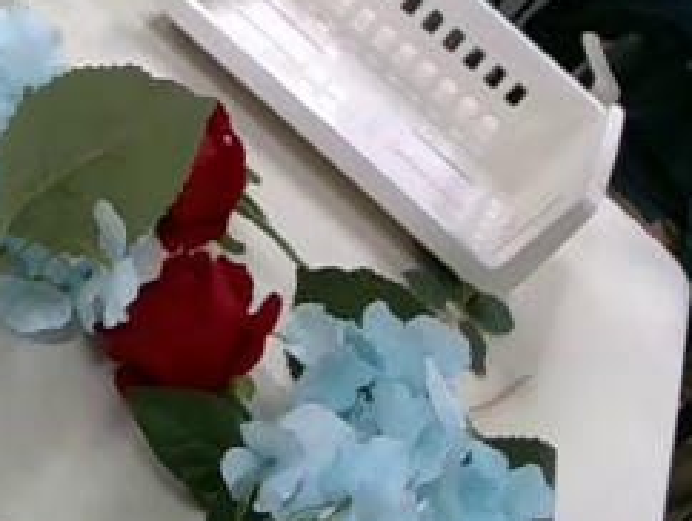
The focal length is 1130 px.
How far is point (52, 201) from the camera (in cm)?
47.5
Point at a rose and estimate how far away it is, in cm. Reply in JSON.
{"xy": [190, 324], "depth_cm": 52.6}
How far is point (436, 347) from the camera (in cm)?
50.3
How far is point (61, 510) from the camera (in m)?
0.485
